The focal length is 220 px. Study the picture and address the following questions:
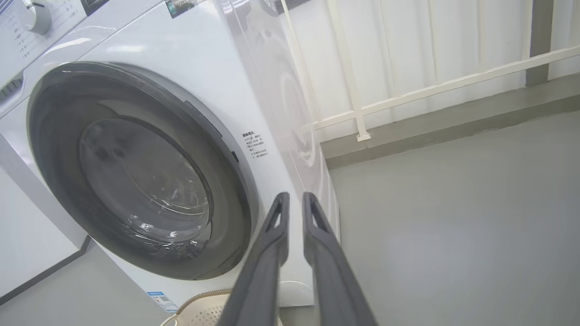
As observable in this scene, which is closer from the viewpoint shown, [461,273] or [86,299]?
[461,273]

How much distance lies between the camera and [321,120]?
4.228ft

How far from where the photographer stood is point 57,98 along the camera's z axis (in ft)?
1.134

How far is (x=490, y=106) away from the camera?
1061mm

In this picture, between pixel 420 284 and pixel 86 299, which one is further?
pixel 86 299

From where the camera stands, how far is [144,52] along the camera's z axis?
0.327 metres

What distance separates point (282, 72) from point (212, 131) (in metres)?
0.229

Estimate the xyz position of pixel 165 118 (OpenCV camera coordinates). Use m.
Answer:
(-0.186, -0.094, 0.330)

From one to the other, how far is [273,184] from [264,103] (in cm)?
14.3

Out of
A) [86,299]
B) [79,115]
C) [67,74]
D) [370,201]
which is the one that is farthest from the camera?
[86,299]

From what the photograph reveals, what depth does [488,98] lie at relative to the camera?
45.19 inches

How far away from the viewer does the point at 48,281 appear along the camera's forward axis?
4.404ft

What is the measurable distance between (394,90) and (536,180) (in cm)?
70.8

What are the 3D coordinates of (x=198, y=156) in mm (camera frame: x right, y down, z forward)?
(-146, -39, 356)

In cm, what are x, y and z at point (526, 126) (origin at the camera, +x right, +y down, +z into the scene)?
(104.3, -24.4, 92.8)

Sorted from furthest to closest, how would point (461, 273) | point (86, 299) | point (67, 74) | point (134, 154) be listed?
point (86, 299), point (461, 273), point (134, 154), point (67, 74)

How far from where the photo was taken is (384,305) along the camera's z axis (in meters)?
0.548

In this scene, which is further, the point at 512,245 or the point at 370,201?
the point at 370,201

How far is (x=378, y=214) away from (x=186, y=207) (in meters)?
0.653

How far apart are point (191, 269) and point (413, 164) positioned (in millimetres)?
982

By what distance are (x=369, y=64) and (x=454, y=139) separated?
1.827 ft

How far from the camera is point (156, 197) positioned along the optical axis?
1.759 feet

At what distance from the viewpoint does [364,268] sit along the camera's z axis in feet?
2.166
